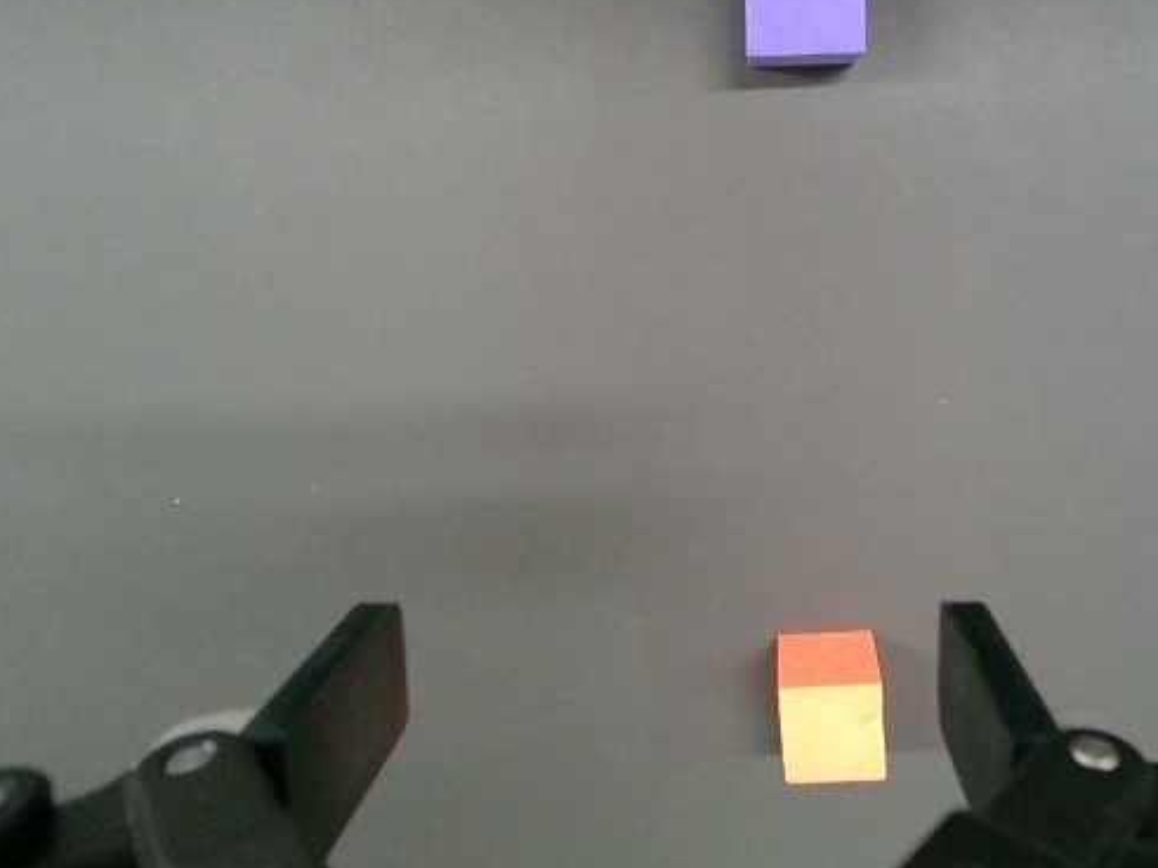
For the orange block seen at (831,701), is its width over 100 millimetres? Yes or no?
no
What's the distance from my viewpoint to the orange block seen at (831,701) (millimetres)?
In camera coordinates, the orange block seen at (831,701) has a depth of 537 millimetres.
